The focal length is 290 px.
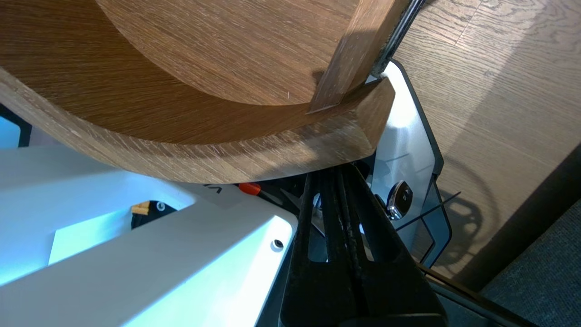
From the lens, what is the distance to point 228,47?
0.218 meters

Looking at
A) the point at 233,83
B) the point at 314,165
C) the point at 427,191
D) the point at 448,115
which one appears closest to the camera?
the point at 314,165

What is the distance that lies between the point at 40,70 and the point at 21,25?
0.042 metres

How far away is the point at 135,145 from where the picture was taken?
0.136 m

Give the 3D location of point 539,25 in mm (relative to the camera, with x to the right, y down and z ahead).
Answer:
(463, -259, 540)

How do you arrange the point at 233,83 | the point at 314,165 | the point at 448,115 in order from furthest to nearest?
the point at 448,115, the point at 233,83, the point at 314,165

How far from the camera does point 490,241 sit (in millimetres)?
695

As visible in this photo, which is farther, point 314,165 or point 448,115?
point 448,115

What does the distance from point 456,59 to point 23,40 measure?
0.680 meters

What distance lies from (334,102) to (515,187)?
702 mm

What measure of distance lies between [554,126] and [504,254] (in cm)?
31.2

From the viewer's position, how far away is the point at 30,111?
0.495 feet

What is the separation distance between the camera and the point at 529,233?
65.8 centimetres

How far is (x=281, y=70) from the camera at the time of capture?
0.683 ft

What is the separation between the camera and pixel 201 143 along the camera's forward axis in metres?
0.127

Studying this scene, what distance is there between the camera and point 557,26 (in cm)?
53.2

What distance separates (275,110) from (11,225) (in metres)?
0.167

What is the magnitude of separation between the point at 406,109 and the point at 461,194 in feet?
1.263

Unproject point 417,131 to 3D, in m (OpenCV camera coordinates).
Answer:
(0.187, -0.049, 0.431)

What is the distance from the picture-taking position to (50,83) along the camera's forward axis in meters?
0.164

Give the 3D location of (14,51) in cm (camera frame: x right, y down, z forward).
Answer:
(-16.0, -6.5, 16.7)

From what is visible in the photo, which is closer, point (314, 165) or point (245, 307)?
point (314, 165)

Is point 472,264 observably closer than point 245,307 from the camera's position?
No
